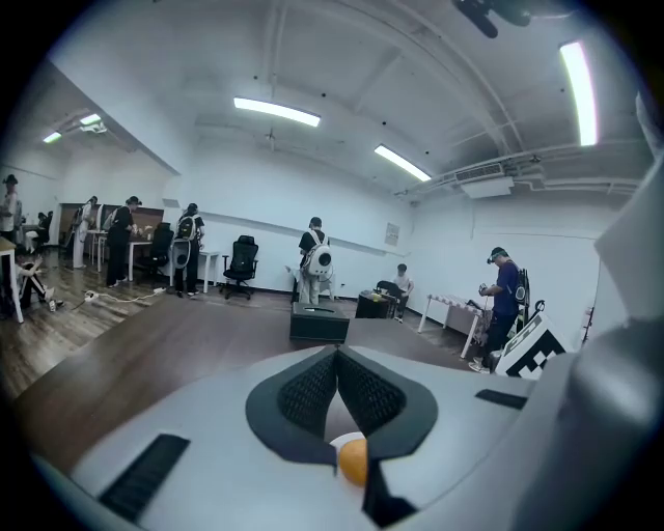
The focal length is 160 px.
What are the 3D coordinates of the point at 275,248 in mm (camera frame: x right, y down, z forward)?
(-1376, -425, 3367)

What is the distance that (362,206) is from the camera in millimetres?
3896

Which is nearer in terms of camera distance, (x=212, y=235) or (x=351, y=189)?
(x=212, y=235)

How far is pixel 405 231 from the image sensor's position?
14.609ft

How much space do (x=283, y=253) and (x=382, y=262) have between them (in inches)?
104.95

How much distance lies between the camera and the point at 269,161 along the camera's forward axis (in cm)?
297.7

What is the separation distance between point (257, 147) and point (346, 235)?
2.987 m

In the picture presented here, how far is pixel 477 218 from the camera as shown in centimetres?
271.7

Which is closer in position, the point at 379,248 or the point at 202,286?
the point at 202,286

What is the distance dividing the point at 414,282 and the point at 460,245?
158.4 centimetres

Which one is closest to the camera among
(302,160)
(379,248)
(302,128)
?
(302,128)

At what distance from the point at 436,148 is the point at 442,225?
1.915 metres

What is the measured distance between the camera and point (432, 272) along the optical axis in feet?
12.181

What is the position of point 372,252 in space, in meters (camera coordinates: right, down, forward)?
(0.993, -0.405, 4.218)

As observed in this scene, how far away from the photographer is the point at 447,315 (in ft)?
10.174

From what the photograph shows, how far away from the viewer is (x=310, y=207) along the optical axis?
3475 millimetres

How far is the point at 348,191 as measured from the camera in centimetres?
371.0

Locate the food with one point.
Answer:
[353, 459]
